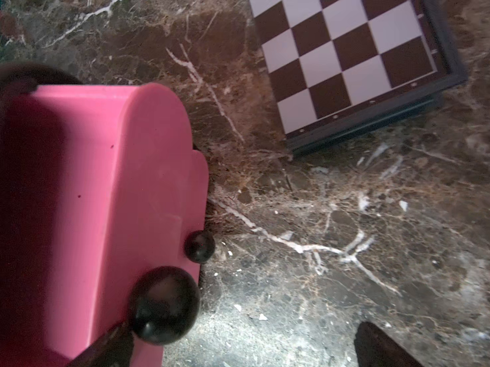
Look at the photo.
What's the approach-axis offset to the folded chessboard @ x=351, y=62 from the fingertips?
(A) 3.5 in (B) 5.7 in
(B)
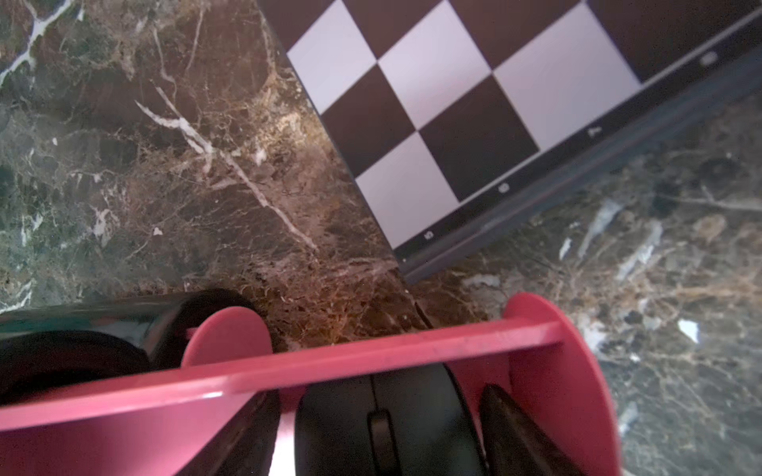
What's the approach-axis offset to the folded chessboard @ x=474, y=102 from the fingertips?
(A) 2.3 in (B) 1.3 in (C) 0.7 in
(B)
